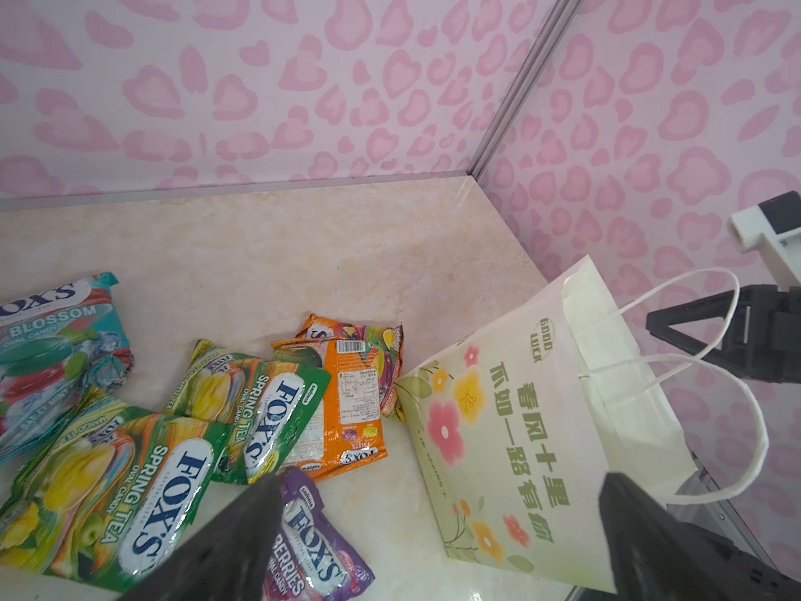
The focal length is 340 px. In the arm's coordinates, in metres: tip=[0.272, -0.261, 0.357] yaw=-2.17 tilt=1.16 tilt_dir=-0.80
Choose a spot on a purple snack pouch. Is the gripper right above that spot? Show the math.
Purple snack pouch: pixel (317, 568)
Going straight down, the gripper lands at: (301, 551)
Gap right in the image ≈ 0.018 m
Gap up in the image ≈ -0.012 m
Image right, in the arm's axes = (cos(yaw), sin(yaw)) = (cos(-2.17), sin(-2.17)) = (-0.564, -0.826)
Image up, in the arm's axes = (-sin(yaw), cos(yaw)) = (0.826, -0.564)
Move = gap right × image right + gap up × image up = 0.018 × (-0.564, -0.826) + (-0.012) × (0.826, -0.564) = (-0.020, -0.008) m
Goal = tip + move = (0.272, -0.261) + (-0.020, -0.008) = (0.252, -0.269) m
Length of the move = √((-0.020)² + (-0.008)²) = 0.022 m
Lined up (within 0.02 m)? 0.022 ≥ 0.02, so no
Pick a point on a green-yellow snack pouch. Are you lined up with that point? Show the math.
Green-yellow snack pouch: pixel (253, 393)
Going straight down, the gripper lands at: (301, 551)
Gap right in the image ≈ -0.080 m
Gap up in the image ≈ 0.127 m
Image right, in the arm's axes = (cos(yaw), sin(yaw)) = (cos(-2.17), sin(-2.17)) = (-0.564, -0.826)
Image up, in the arm's axes = (-sin(yaw), cos(yaw)) = (0.826, -0.564)
Move = gap right × image right + gap up × image up = -0.080 × (-0.564, -0.826) + 0.127 × (0.826, -0.564) = (0.150, -0.006) m
Goal = tip + move = (0.272, -0.261) + (0.150, -0.006) = (0.422, -0.267) m
Length of the move = √(0.150² + (-0.006)²) = 0.150 m
Lined up (within 0.02 m)? 0.150 ≥ 0.02, so no
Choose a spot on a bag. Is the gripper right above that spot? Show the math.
Bag: pixel (537, 407)
Going straight down, the gripper lands at: (301, 551)
Gap right in the image ≈ 0.140 m
Gap up in the image ≈ 0.082 m
Image right, in the arm's axes = (cos(yaw), sin(yaw)) = (cos(-2.17), sin(-2.17)) = (-0.564, -0.826)
Image up, in the arm's axes = (-sin(yaw), cos(yaw)) = (0.826, -0.564)
Move = gap right × image right + gap up × image up = 0.140 × (-0.564, -0.826) + 0.082 × (0.826, -0.564) = (-0.011, -0.162) m
Goal = tip + move = (0.272, -0.261) + (-0.011, -0.162) = (0.261, -0.423) m
Length of the move = √((-0.011)² + (-0.162)²) = 0.162 m
Lined up (within 0.02 m)? 0.162 ≥ 0.02, so no
